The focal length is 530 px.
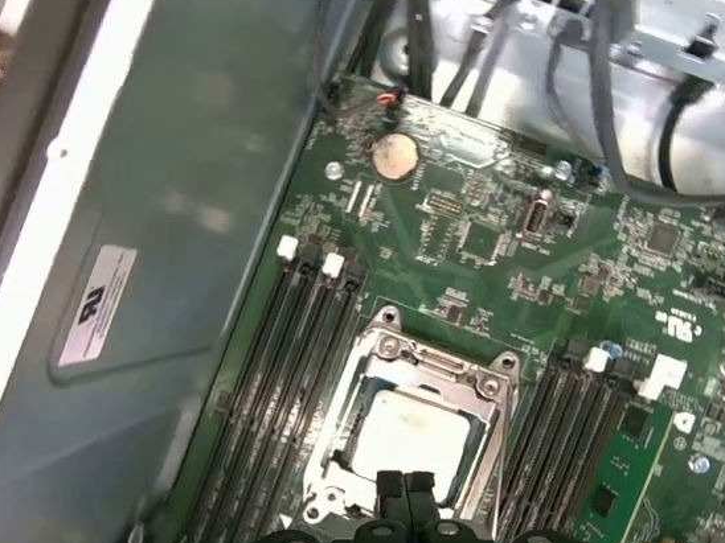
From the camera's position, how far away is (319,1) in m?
0.197

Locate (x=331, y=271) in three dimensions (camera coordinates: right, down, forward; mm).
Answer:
(-13, 0, 217)

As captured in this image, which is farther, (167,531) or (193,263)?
(167,531)

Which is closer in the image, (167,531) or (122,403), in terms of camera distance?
(122,403)

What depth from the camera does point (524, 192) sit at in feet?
0.756

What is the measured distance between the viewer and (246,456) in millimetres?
231

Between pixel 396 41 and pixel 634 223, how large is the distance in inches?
5.43

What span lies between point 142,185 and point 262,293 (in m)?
0.116

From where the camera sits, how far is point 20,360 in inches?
3.54

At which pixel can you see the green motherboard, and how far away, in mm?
[483,247], 230 mm

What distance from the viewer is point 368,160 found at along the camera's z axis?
0.234 meters

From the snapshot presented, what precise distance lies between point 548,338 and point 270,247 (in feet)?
0.422

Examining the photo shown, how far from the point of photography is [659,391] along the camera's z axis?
0.201 m

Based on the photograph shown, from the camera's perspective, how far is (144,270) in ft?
0.465

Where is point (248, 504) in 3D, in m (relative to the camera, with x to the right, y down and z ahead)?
(-0.051, 0.103, 0.229)

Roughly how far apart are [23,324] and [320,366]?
15.0cm

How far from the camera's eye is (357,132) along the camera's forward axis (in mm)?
237

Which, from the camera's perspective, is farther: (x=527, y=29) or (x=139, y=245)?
(x=527, y=29)

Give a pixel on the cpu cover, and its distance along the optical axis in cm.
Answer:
(488,389), 22.0 cm
